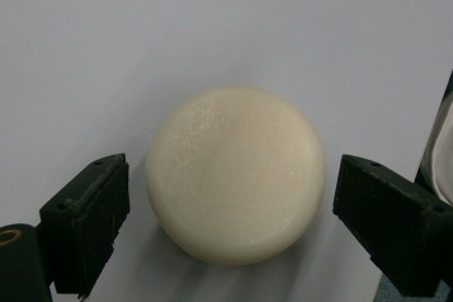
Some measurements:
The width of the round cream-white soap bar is 0.062 m.
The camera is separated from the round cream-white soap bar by 0.096 m.
